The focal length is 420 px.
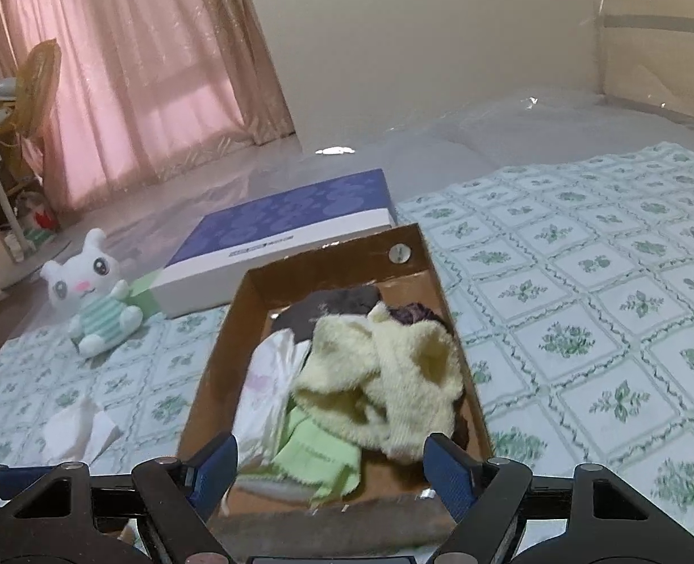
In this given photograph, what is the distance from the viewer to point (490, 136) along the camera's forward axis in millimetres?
1002

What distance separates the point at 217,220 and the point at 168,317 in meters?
0.23

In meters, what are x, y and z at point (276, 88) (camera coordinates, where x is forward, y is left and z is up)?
(1.838, 0.315, 0.918)

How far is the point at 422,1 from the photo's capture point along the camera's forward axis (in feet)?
3.86

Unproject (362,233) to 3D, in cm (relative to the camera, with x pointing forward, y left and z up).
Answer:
(53.4, -1.9, 6.1)

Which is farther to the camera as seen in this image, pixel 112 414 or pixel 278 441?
pixel 112 414

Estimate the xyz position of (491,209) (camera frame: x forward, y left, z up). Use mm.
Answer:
(604, -214, 111)

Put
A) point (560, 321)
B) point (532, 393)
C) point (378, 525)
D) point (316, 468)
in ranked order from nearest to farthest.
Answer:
point (378, 525) → point (316, 468) → point (532, 393) → point (560, 321)

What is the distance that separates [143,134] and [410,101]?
136.0cm

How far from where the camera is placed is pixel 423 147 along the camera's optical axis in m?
1.02

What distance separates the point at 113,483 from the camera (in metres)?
0.08

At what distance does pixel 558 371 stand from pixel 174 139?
2.08 m

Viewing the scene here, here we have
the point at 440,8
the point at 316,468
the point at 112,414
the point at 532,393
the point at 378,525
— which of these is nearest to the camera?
the point at 378,525

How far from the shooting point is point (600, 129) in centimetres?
92.5

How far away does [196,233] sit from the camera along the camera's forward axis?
72.7 centimetres

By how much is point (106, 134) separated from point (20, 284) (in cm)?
92.6

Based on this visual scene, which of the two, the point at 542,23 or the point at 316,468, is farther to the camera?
the point at 542,23

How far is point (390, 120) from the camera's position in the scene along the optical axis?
1349mm

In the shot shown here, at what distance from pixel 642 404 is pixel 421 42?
1.32 m

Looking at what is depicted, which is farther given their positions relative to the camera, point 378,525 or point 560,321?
point 560,321

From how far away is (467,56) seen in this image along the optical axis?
127.7cm

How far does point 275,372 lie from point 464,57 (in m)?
1.35

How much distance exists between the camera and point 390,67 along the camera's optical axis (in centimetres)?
127.1
